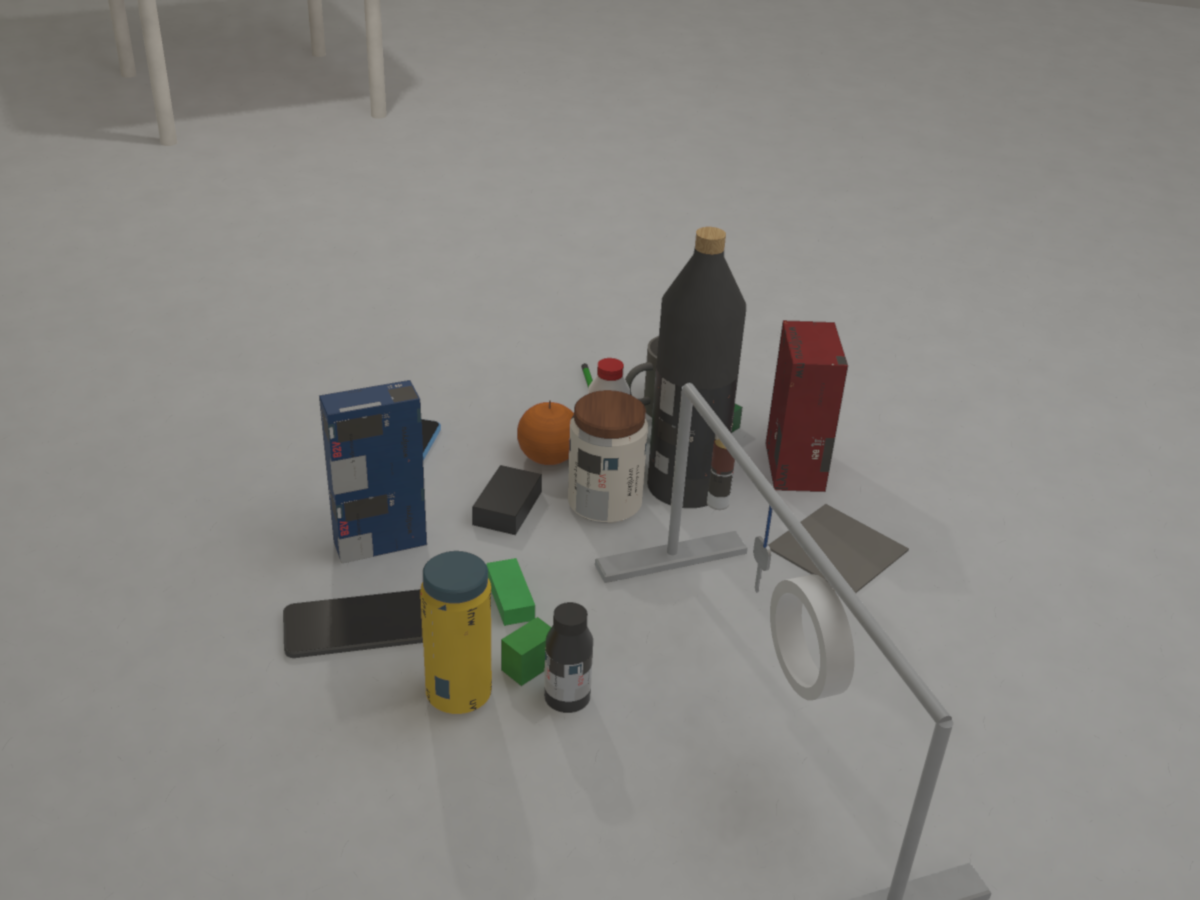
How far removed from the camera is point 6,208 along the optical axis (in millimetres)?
1948

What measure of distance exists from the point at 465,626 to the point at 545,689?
0.120 m

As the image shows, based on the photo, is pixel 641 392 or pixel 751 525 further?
pixel 641 392

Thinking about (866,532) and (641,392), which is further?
(641,392)

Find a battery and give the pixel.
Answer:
(720, 477)

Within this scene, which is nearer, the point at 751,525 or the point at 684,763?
the point at 684,763

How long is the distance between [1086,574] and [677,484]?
452mm

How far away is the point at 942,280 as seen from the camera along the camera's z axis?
1.881 meters

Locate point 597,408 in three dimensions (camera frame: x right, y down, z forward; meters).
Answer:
(-0.003, -0.043, 1.321)

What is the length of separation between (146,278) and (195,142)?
0.515 metres

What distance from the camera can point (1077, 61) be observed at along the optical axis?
2.797 m

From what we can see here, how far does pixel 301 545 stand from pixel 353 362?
0.371 metres

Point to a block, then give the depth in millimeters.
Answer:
[525,651], 1142 millimeters

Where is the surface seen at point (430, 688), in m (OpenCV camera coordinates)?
(-0.150, 0.212, 1.118)

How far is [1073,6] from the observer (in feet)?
10.406

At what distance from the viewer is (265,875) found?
983 millimetres

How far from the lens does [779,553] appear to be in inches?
52.37

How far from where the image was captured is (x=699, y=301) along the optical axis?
4.130 ft

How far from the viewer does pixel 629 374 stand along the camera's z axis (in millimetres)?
1495
